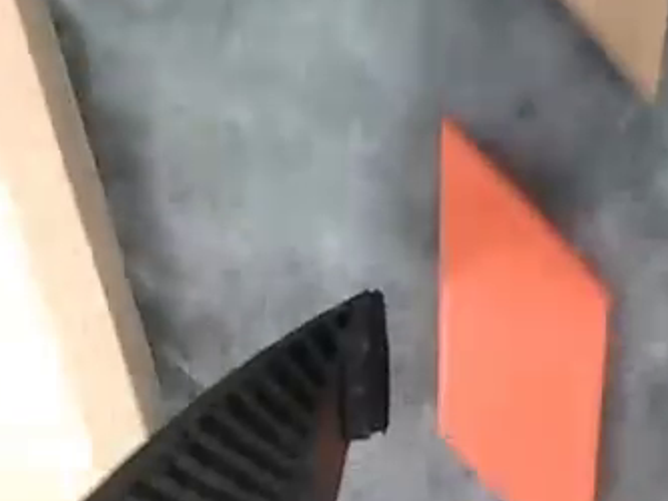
the orange parallelogram near 518,333 observed depth (cm): 14
pixel 21,443 camera range (cm): 16
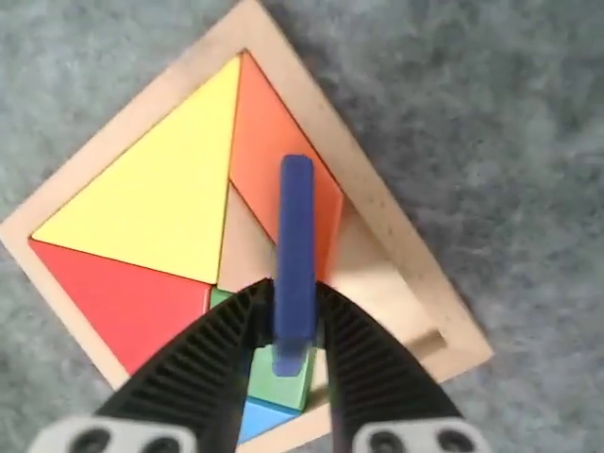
the square wooden tray near 386,221 observed depth (cm): 12
the orange triangle near 264,142 camera range (cm): 12
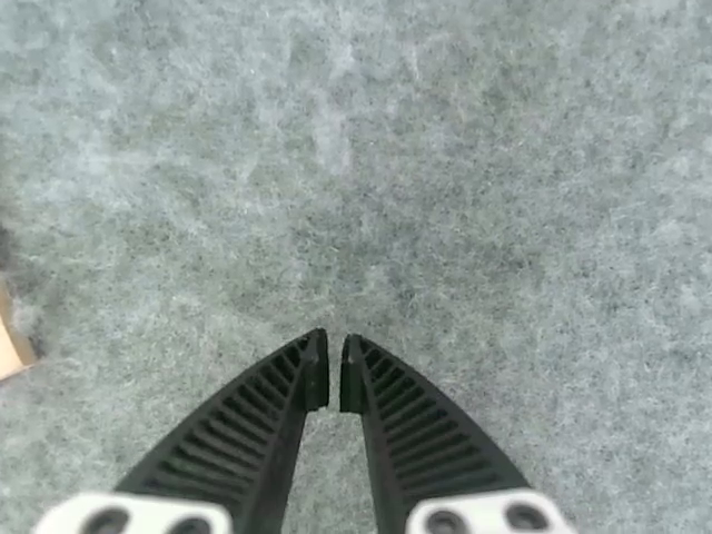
pixel 338,127 observed depth (cm): 16
the tray near 9,346 camera range (cm): 14
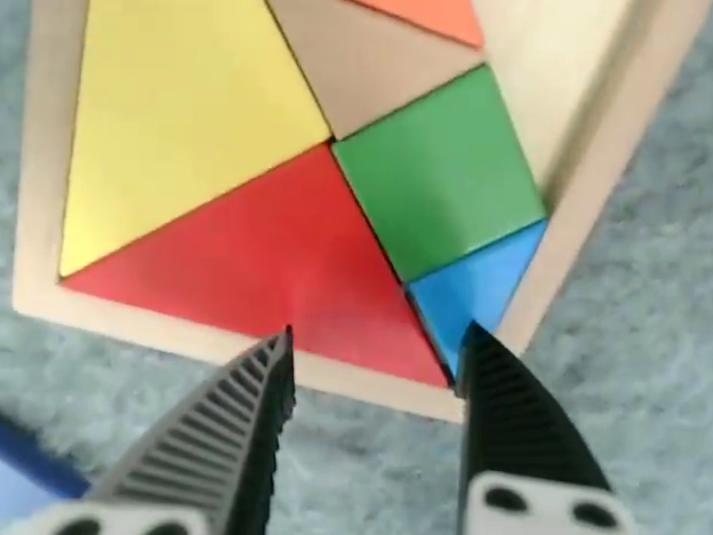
the green square near 438,173 observed depth (cm): 11
the red triangle near 278,270 camera range (cm): 12
